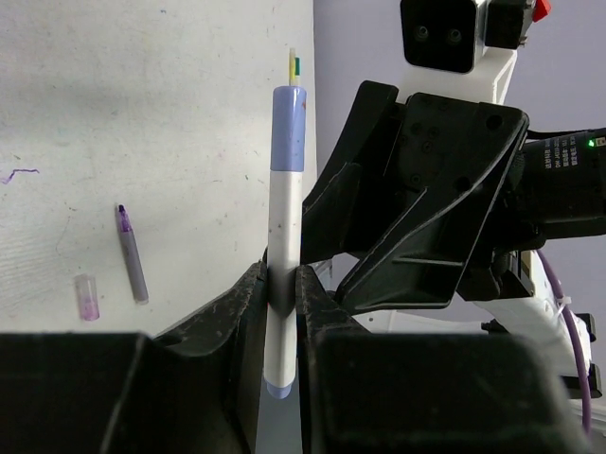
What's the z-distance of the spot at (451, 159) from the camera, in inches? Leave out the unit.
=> 6.8
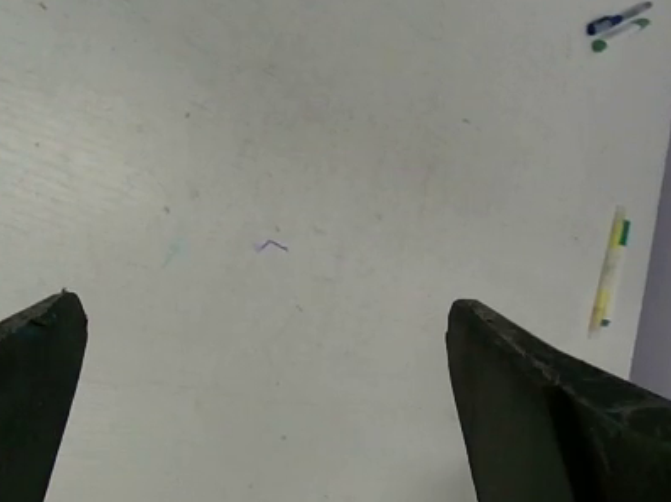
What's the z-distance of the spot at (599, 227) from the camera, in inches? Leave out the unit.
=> 29.1
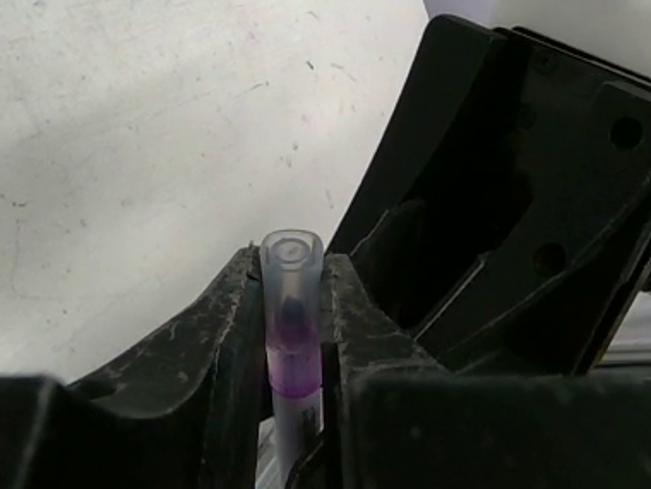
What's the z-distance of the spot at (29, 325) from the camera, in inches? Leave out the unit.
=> 11.3
